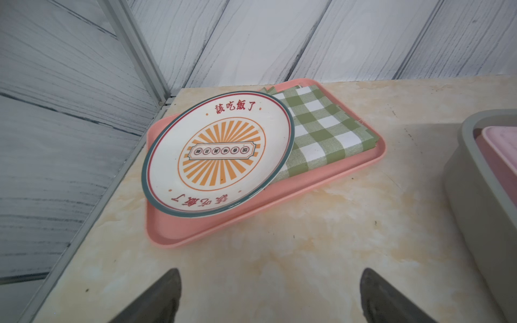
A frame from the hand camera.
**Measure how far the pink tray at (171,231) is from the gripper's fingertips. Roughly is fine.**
14 cm

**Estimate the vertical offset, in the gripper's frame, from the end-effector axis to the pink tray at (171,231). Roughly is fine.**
down 5 cm

